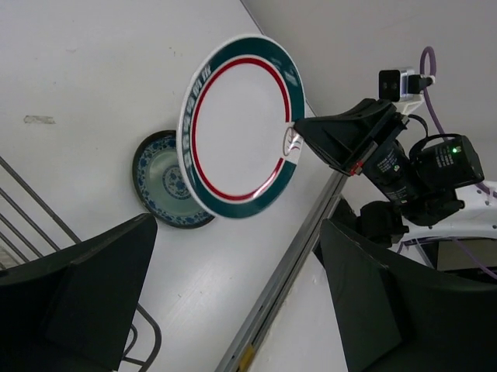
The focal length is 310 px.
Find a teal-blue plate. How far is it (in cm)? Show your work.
Pixel: (161, 189)
Endpoints: (145, 139), (185, 228)
Span in pixels = √((185 − 145)² + (228 − 139)²) = 98 px
True span ≈ 13.7 cm
Depth = focal length × true span ÷ span in pixels = 310 × 13.7 ÷ 98 = 43.3 cm
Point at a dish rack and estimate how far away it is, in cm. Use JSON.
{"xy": [12, 256], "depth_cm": 30.2}
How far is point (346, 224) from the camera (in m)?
0.654
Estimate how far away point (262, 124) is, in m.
0.326
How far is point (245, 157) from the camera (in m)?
0.318
